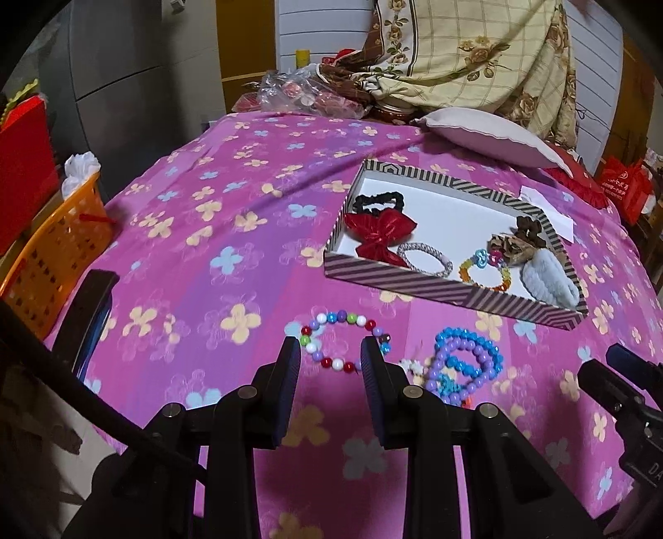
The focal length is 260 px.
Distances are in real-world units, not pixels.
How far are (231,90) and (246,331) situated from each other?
1401 mm

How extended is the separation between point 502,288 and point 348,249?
0.189 meters

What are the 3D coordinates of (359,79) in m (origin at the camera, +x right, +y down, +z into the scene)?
(0.102, -0.740, 0.733)

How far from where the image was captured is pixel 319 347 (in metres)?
0.216

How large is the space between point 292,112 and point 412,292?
0.733m

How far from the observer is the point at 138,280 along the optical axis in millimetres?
255

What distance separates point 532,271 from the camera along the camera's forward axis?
0.802 feet

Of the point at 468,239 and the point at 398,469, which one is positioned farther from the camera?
the point at 468,239

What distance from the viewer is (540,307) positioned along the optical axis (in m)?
0.201

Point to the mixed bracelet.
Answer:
(343, 342)

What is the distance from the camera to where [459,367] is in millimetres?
194

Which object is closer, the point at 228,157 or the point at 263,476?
the point at 263,476

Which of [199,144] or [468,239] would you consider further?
[199,144]

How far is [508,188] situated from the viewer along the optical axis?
437mm

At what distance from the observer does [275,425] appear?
0.222 feet

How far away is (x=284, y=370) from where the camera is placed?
90mm

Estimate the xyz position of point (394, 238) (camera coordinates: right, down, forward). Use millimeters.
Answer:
(71, -46, 281)

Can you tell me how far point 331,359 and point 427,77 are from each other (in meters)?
1.022
